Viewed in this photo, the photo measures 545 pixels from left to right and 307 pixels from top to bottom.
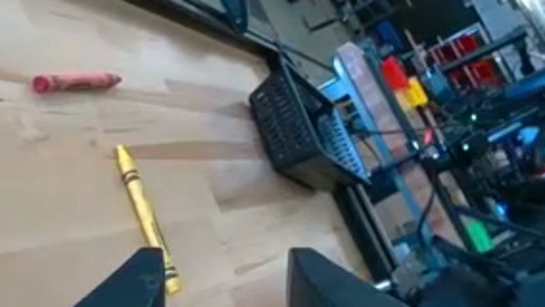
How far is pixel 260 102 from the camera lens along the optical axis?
64.3 centimetres

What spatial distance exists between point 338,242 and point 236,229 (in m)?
0.255

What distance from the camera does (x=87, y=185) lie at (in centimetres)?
32.6

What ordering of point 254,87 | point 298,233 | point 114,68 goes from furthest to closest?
point 254,87 > point 298,233 > point 114,68

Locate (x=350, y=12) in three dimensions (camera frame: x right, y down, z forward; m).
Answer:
(0.573, -1.089, 4.996)

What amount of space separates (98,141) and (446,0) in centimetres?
469.7

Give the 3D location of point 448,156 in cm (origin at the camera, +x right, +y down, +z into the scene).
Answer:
(52.1, 1.1, 199.4)

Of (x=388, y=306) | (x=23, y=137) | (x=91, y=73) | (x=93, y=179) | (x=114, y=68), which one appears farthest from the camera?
(x=114, y=68)

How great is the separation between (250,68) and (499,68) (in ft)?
12.623

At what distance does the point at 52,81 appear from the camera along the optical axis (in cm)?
33.4

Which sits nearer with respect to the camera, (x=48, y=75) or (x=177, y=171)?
(x=48, y=75)

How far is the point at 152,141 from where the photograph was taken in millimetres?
421

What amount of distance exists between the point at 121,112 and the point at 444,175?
1781 mm

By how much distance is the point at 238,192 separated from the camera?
51.4 cm

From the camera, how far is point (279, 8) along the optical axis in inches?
200.60

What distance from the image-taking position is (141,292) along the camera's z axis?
0.082 metres

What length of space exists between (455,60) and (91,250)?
4207mm

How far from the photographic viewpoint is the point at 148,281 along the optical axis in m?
0.086

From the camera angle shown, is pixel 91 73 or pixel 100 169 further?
pixel 91 73

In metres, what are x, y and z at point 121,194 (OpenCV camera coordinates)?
(-0.088, 0.024, 0.352)

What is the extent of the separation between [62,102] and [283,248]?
10.39 inches

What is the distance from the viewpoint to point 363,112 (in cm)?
195.4

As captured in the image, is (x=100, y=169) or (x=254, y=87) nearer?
(x=100, y=169)
